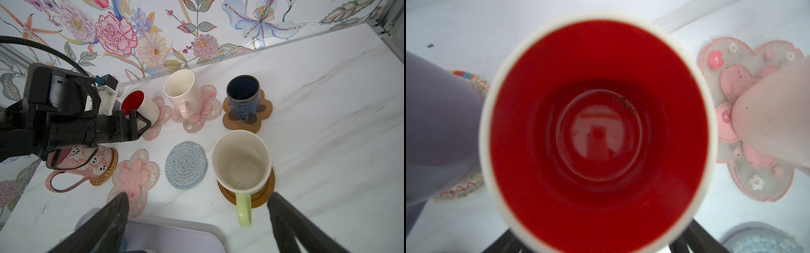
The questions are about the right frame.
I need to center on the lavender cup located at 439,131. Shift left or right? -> Left, that's it.
